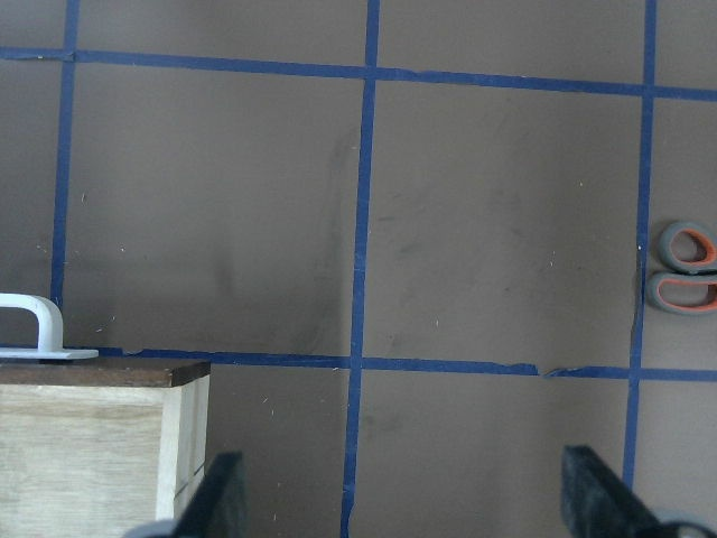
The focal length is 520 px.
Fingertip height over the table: 27.0 cm
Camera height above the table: 42.8 cm
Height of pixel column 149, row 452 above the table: 11.4 cm
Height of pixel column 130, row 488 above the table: 11.7 cm
